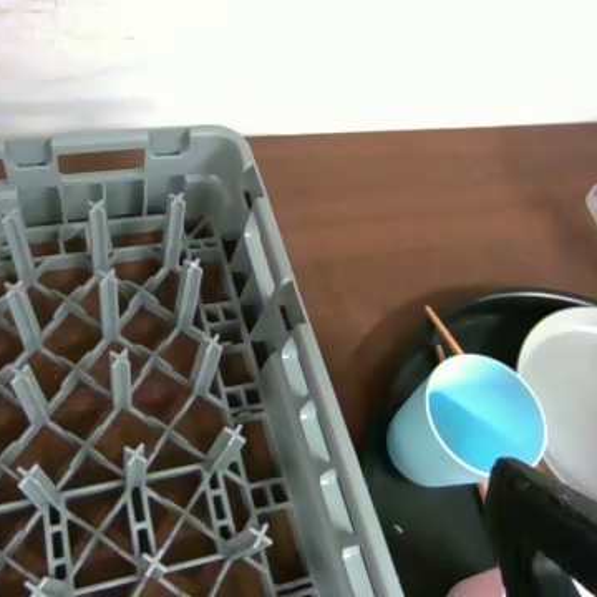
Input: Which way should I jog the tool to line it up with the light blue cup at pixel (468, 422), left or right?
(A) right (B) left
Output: (A)
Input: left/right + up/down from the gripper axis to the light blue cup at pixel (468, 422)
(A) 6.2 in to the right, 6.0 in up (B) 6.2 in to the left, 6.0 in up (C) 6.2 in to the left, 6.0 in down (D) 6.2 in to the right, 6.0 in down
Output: (D)
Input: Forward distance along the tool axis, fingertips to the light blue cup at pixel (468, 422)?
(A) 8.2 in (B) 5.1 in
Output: (A)
